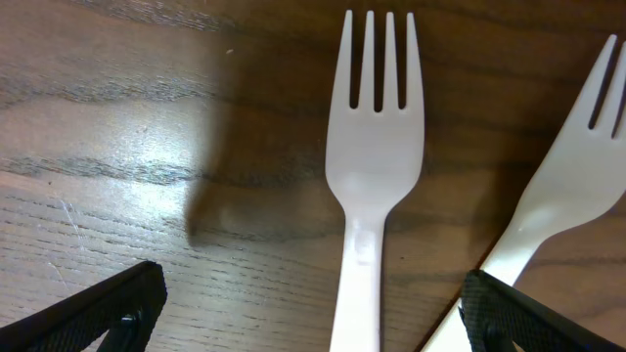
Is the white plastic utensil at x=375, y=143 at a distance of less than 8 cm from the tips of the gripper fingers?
Yes.

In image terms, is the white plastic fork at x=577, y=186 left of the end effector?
No.

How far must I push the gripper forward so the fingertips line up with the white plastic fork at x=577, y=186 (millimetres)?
7 mm.

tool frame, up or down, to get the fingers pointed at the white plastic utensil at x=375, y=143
Up.

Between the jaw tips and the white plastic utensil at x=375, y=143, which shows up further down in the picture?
The jaw tips.

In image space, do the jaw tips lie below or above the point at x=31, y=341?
Above.

